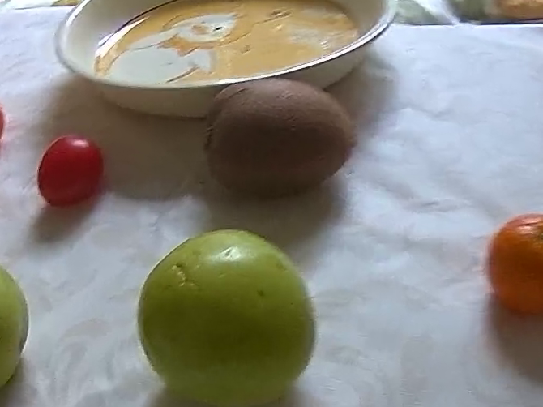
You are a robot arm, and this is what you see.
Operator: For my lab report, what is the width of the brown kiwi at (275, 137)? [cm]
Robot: About 6.0 cm.
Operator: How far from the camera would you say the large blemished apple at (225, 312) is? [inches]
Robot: About 6.4 in.
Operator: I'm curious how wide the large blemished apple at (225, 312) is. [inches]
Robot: About 2.0 in.
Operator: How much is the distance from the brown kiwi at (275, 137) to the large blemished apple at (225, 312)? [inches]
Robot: About 3.8 in.
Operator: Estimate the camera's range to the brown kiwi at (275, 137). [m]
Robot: About 0.231 m.
